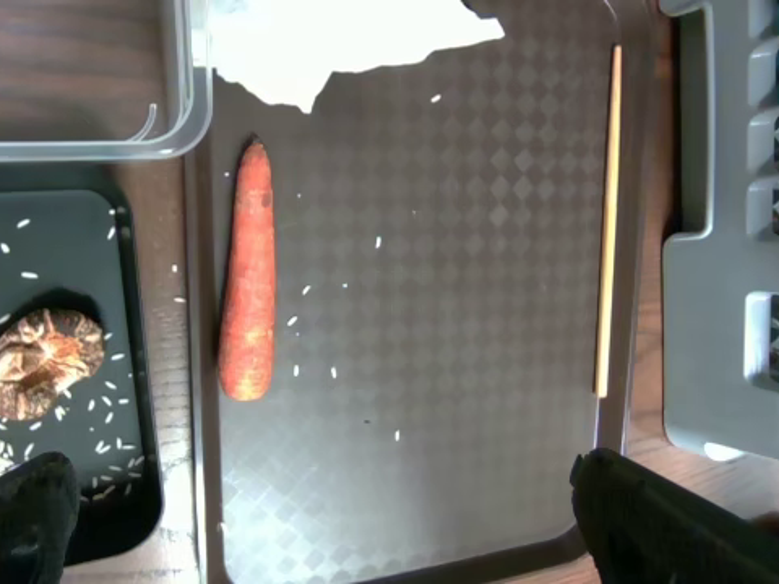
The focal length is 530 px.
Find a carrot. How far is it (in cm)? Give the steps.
Position in the image: (249, 266)
Edge pixels: (243, 399), (260, 142)
Size in pixels = √((260 - 243)² + (399 - 142)²) = 258 px
True size ≈ 13.8 cm
Depth = focal length · true size / size in pixels = 530 · 13.8 / 258 = 28.3 cm
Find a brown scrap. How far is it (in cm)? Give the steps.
Position in the image: (31, 365)
Edge pixels: (4, 332), (58, 397)
Size in pixels = √((58 - 4)² + (397 - 332)²) = 85 px
True size ≈ 4.0 cm
Depth = focal length · true size / size in pixels = 530 · 4.0 / 85 = 24.9 cm
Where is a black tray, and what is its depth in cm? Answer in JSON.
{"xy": [47, 227], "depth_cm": 25.9}
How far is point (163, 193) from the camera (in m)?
0.275
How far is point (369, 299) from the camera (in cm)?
31.8
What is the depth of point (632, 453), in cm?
40.1
